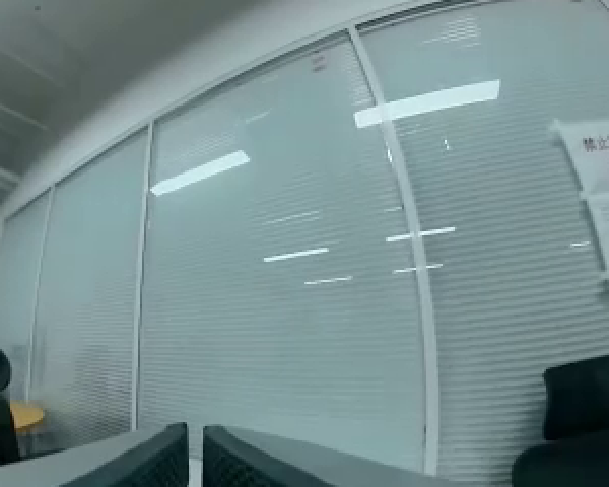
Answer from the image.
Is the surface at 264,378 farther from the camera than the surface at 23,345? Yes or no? No.
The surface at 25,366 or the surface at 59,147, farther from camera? surface at 59,147
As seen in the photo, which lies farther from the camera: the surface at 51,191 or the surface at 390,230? surface at 51,191
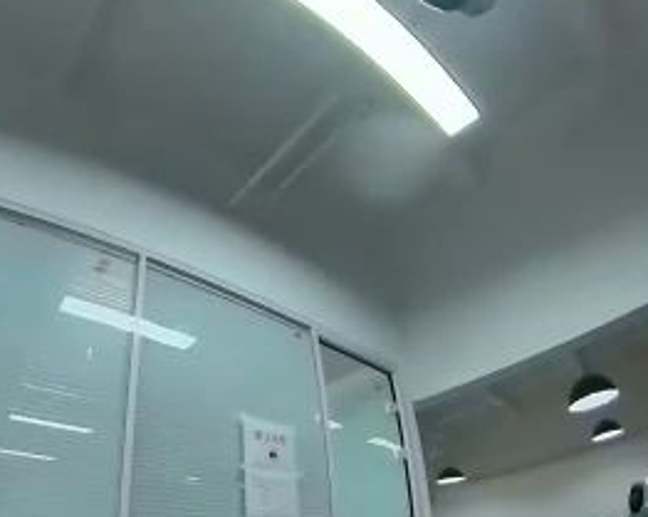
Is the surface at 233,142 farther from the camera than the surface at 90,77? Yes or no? Yes.
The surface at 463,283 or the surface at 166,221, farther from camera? surface at 463,283
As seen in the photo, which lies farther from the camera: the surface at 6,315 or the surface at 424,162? surface at 424,162
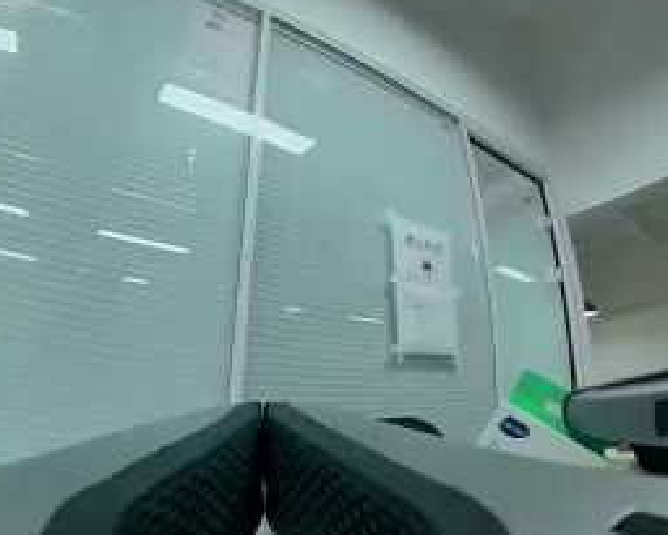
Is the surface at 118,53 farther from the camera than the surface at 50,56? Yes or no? Yes.
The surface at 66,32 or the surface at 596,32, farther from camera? surface at 596,32
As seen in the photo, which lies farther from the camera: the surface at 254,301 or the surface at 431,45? surface at 431,45
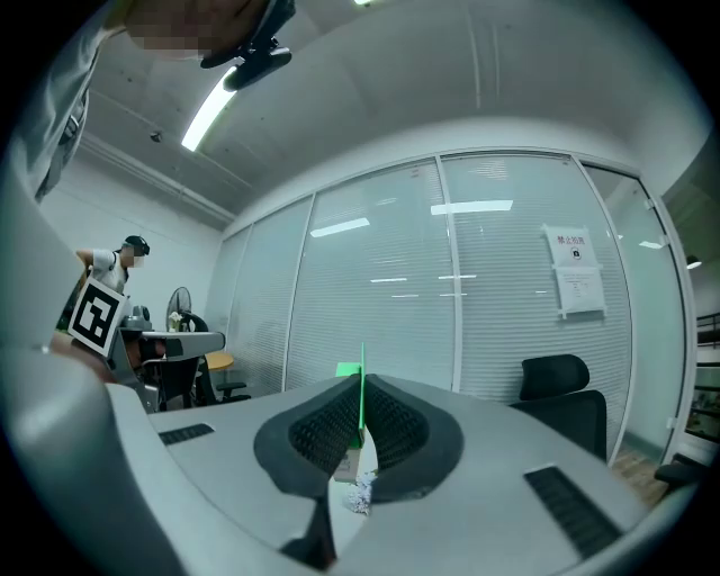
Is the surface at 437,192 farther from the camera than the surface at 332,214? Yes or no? No.
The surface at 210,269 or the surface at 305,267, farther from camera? surface at 210,269
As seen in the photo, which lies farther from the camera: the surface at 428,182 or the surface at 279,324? surface at 279,324
